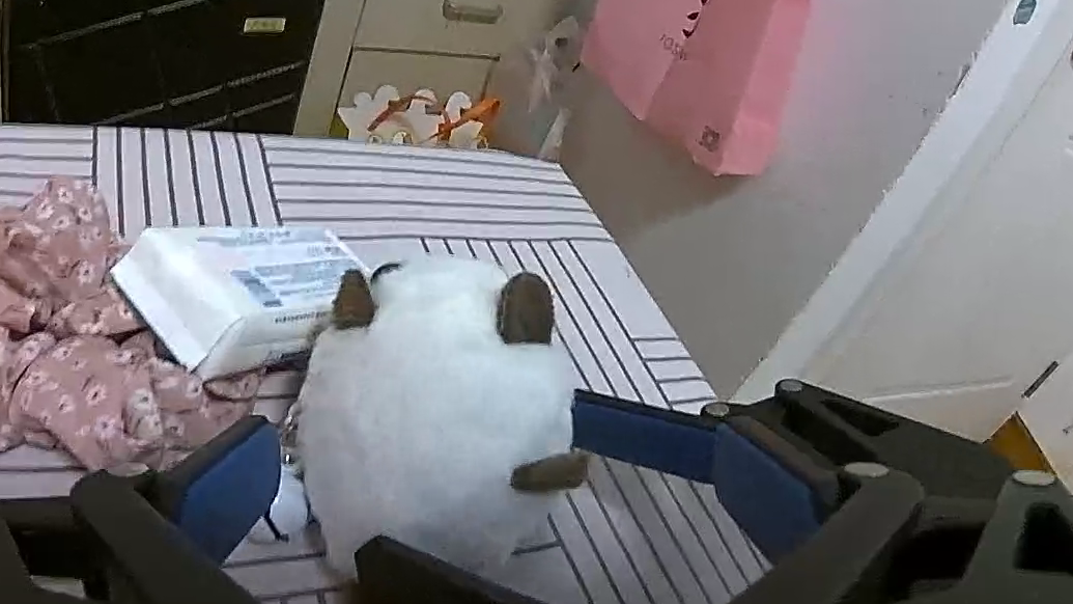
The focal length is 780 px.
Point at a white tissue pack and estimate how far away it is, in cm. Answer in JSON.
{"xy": [244, 292], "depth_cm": 19.6}
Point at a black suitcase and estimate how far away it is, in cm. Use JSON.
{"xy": [161, 32], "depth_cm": 72.8}
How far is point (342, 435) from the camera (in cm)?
17.3
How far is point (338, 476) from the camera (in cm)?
17.4
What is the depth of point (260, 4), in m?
0.768
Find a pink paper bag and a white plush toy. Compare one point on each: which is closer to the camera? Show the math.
Pink paper bag: pixel (700, 43), depth ≈ 88.1 cm
White plush toy: pixel (430, 416), depth ≈ 16.8 cm
Compare the depths: 16.8 < 88.1
Closer: white plush toy
